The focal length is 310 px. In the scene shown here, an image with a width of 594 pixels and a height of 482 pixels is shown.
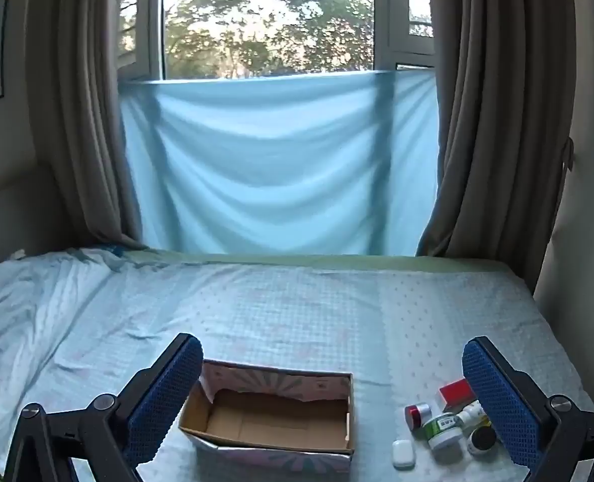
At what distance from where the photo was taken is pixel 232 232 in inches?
51.53

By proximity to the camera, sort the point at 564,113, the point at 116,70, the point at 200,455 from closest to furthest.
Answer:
1. the point at 200,455
2. the point at 564,113
3. the point at 116,70

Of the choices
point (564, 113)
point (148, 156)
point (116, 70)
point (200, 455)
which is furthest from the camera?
point (148, 156)

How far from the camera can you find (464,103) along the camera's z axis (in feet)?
2.328

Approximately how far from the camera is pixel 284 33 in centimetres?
93.1

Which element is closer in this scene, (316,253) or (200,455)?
(200,455)

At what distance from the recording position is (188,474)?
454 mm

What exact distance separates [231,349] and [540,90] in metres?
1.172

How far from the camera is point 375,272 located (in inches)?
36.91

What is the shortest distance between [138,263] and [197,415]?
79.2cm

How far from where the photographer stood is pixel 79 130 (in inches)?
36.17

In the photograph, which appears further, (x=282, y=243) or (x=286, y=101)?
(x=282, y=243)

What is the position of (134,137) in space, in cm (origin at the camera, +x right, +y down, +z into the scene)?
(-71.2, -44.1, 115.4)

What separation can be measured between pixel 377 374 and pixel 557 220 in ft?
2.711

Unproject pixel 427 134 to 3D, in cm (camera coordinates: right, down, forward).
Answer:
(45.5, -38.3, 98.7)

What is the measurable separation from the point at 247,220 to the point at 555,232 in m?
1.192

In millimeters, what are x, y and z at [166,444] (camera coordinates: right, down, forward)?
(-293, 423, 513)

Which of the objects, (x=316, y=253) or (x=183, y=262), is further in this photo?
(x=316, y=253)

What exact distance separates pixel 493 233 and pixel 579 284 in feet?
1.205

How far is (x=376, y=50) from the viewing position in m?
0.888

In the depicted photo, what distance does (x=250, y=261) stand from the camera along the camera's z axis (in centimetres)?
108.0

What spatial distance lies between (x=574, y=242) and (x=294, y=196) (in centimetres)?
103.0

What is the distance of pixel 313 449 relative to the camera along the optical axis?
1.364ft
